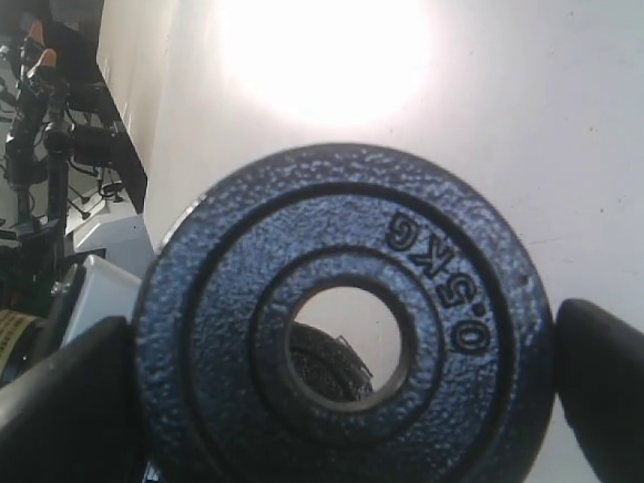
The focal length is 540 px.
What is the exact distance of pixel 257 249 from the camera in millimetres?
94

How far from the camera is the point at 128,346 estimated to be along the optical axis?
0.310ft

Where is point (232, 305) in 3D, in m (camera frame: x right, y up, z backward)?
(-0.015, -0.011, -0.094)

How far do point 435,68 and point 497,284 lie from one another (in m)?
0.213

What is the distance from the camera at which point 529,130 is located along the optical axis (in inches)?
8.91

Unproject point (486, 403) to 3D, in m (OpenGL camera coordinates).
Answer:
(0.028, -0.028, -0.095)

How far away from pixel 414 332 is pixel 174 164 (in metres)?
0.709

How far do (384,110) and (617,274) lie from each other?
17.1 centimetres

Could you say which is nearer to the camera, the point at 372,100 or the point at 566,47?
the point at 566,47

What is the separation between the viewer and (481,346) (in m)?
0.095

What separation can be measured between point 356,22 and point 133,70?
910 mm

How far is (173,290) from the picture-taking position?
0.093 m

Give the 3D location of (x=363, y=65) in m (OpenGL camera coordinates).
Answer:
(0.026, 0.112, -0.345)

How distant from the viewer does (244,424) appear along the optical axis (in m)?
0.093

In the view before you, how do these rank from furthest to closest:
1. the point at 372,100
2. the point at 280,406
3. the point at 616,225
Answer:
the point at 372,100 → the point at 616,225 → the point at 280,406

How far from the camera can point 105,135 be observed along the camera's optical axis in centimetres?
125.0

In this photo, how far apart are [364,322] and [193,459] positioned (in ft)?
0.724

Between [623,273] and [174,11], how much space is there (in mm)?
819

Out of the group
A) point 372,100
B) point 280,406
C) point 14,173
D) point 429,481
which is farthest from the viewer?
point 14,173

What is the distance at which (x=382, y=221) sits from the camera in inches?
3.78

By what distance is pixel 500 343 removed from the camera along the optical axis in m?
0.096

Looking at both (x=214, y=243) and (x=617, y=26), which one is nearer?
(x=214, y=243)

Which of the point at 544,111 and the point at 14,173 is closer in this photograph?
the point at 544,111
